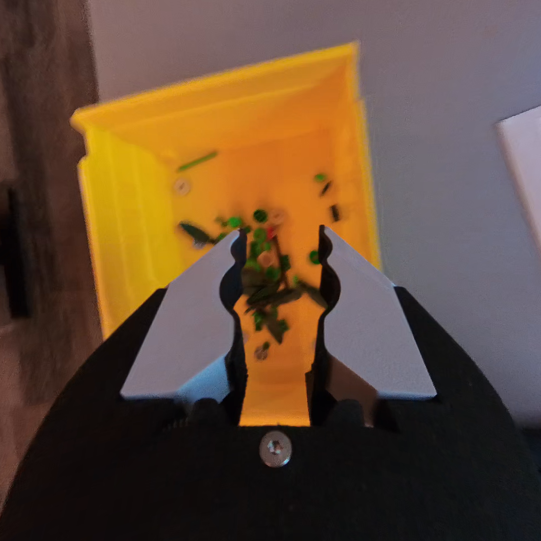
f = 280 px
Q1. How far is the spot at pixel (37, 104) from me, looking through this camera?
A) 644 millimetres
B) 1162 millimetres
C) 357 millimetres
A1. B) 1162 millimetres

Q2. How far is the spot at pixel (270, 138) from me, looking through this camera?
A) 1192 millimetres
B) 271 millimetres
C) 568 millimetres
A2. B) 271 millimetres

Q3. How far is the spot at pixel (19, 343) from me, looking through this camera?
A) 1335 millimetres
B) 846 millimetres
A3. A) 1335 millimetres

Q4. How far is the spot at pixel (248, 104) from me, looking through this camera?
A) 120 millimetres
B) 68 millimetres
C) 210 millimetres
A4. C) 210 millimetres

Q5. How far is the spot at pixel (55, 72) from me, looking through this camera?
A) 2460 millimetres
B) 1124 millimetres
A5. B) 1124 millimetres

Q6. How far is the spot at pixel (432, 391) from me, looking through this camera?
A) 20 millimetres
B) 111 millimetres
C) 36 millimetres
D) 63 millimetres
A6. D) 63 millimetres

